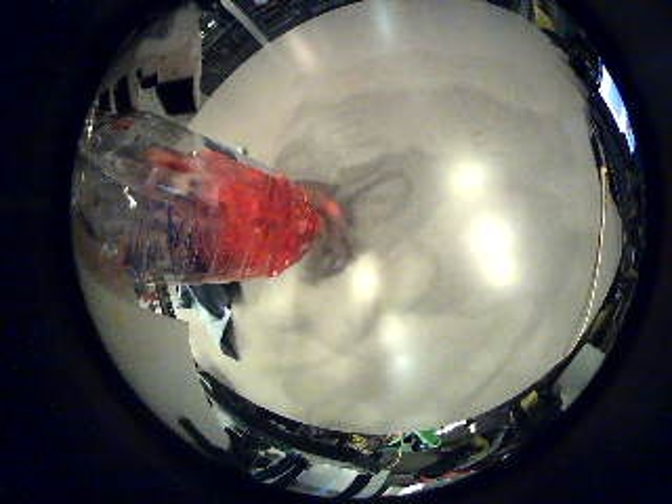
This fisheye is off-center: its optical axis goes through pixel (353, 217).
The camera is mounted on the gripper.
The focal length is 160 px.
The real-world distance between point <492, 181> and point <456, 301> is approximately eleven centimetres.
The estimated depth of point <358, 131> from the camera is sixteen centimetres.
Along the camera's viewing axis, point <412, 190> is thirteen centimetres out.
In camera coordinates, point <492, 181> has a depth of eleven centimetres.
The estimated depth of point <456, 301> from the camera is eleven centimetres.
The depth of point <322, 78> is nineteen centimetres.
The distance from the camera to point <271, 286> is sixteen centimetres.
